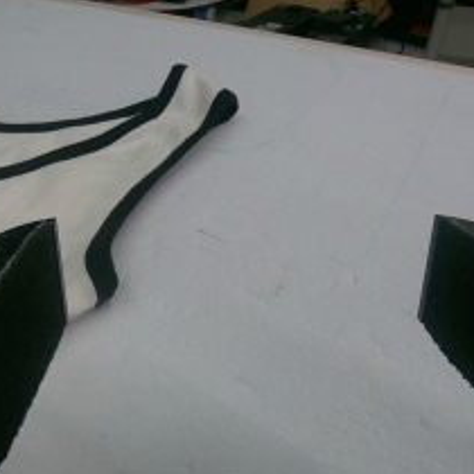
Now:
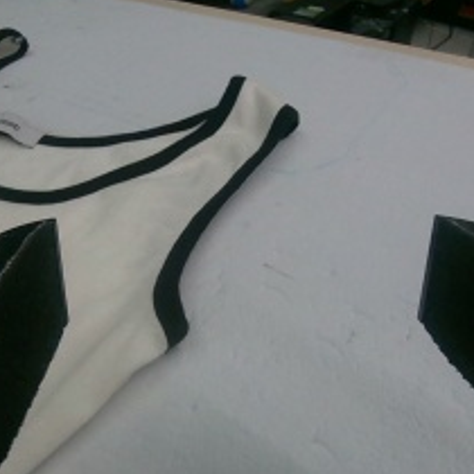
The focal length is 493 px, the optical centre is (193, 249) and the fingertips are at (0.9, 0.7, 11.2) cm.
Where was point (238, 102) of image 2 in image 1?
[179, 89]
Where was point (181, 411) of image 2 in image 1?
[110, 359]
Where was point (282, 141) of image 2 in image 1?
[221, 124]
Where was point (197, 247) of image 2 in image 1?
[132, 215]
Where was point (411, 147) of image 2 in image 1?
[345, 129]
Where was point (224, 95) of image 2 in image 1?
[165, 84]
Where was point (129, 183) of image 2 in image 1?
[70, 162]
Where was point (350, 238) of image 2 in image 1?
[282, 205]
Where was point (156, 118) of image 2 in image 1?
[101, 106]
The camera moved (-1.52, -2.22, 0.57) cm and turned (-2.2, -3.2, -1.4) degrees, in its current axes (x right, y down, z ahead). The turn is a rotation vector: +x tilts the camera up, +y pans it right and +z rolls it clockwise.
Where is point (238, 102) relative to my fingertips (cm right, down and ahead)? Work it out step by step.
Same point in image 1: (179, 89)
Lens distortion: small
Corrected for the turn = (179, 89) rotated by (2.2, 3.2, 1.4) degrees = (211, 68)
Shift in y = 68 − 102 = -34 px
Pixels from centre = 68 − 249 = -181 px
Depth = (focal length × move down − pixels from centre × move ahead) / shift = (493 × (-2.22) − (-181) × 0.57) / (-34) = (-1094.46 − (-103.17)) / (-34) = -991.29 / (-34) = 29.2 cm
Right of the camera = (x − centre x) × depth / focal length = (238 − 193) × 29.2 / 493 = 2.7 cm
Down from the camera = (y − centre y) × depth / focal length = (102 − 249) × 29.2 / 493 = -8.7 cm
Offset = (right, down, depth) − fingertips = (2.7, -8.7, 29.2) − (0.9, 0.7, 11.2) = (1.8, -9.4, 18.0) cm
Between the fingers? no
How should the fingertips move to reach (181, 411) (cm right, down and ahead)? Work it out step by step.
Same point in image 1: (110, 359)
Lens distortion: small
Corrected for the turn = (110, 359) rotated by (2.2, 3.2, 1.4) degrees = (136, 337)
Shift in y = 337 − 411 = -74 px
Pixels from centre = 337 − 249 = 88 px
Depth = (focal length × move down − pixels from centre × move ahead) / shift = (493 × (-2.22) − 88 × 0.57) / (-74) = (-1094.46 − 50.16) / (-74) = -1144.62 / (-74) = 15.5 cm
Right of the camera = (x − centre x) × depth / focal length = (181 − 193) × 15.5 / 493 = -0.4 cm
Down from the camera = (y − centre y) × depth / focal length = (411 − 249) × 15.5 / 493 = 5.1 cm
Offset = (right, down, depth) − fingertips = (-0.4, 5.1, 15.5) − (0.9, 0.7, 11.2) = (-1.3, 4.4, 4.3) cm
Between the fingers? no
